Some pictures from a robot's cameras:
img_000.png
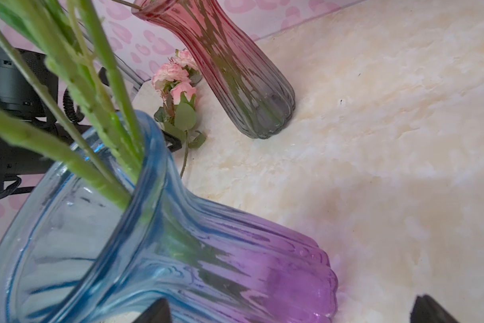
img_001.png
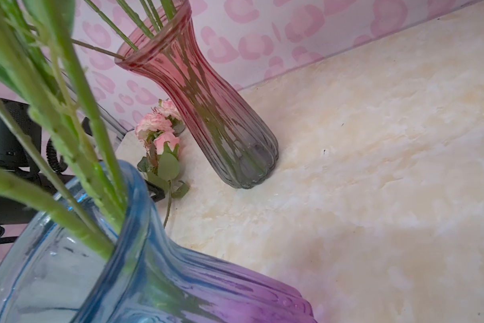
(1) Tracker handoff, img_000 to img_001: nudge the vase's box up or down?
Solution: down
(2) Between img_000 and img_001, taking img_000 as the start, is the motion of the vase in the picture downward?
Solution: yes
